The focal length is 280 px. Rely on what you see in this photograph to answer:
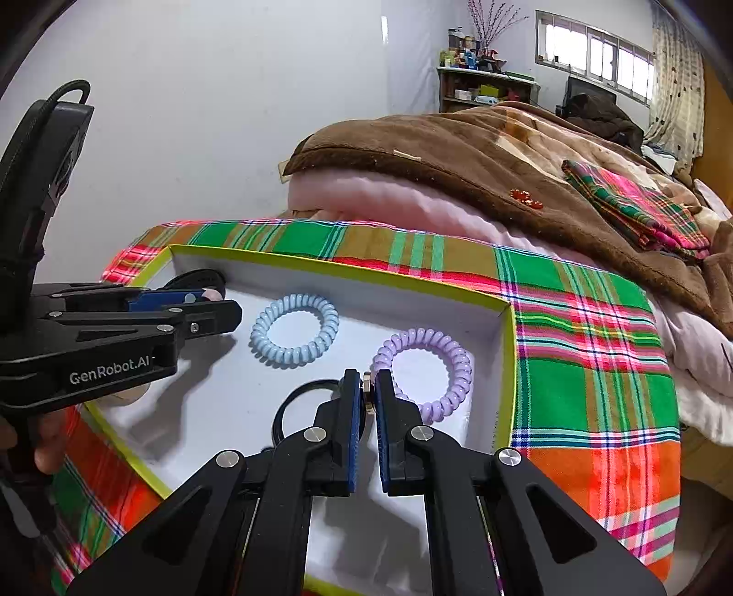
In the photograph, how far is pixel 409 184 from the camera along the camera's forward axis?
331 millimetres

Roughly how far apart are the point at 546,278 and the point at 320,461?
204 mm

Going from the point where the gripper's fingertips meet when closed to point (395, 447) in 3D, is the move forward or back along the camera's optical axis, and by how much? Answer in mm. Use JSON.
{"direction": "back", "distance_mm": 56}

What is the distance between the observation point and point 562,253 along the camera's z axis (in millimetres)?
274

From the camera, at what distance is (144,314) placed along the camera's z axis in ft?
0.30

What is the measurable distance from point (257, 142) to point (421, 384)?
107.2 centimetres

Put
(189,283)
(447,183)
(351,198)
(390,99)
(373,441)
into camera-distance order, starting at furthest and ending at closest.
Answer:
1. (390,99)
2. (351,198)
3. (447,183)
4. (189,283)
5. (373,441)

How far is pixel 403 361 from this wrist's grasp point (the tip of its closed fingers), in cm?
3.1

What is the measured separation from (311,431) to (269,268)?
0.14 meters

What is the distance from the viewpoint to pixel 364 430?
0.418 ft

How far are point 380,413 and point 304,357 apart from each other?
76mm

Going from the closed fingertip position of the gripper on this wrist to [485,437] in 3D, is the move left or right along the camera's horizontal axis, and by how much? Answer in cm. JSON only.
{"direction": "right", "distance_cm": 5.3}

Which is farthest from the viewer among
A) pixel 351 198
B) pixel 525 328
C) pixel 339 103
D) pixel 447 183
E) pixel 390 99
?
pixel 390 99

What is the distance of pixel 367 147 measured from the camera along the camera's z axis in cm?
35.6

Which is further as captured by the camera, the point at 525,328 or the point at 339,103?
the point at 339,103

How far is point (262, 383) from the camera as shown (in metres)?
0.15

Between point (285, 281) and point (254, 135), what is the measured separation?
968mm

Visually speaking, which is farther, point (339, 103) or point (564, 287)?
point (339, 103)

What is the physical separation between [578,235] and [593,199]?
8.44 inches

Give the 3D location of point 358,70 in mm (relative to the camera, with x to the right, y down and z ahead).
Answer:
(-30, -1161, 1019)

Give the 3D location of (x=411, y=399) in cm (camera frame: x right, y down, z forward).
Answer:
(2.3, 4.6, 13.6)

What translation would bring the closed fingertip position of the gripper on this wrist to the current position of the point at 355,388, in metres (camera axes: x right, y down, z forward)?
(-0.005, -0.006, -0.026)

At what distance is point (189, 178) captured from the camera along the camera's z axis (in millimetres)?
731

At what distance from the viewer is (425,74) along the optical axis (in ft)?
4.57

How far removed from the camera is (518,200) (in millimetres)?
334

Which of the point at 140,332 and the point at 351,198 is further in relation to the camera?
the point at 351,198

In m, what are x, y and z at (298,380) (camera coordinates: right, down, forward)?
(-0.036, 0.040, 0.150)
